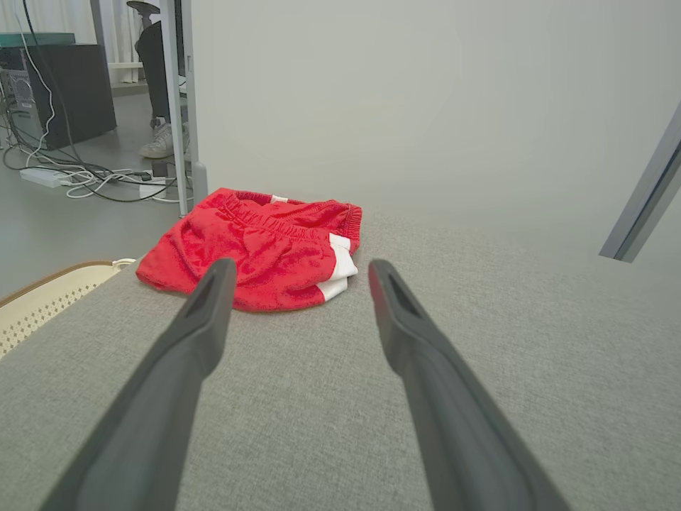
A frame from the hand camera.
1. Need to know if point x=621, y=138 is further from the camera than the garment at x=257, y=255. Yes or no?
Yes
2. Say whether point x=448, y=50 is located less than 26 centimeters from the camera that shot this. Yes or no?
No
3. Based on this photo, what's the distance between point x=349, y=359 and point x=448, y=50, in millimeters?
635 millimeters
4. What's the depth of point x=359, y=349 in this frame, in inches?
10.3 inches
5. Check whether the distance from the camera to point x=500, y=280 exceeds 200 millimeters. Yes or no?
Yes
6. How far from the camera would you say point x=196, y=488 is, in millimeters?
177 millimeters
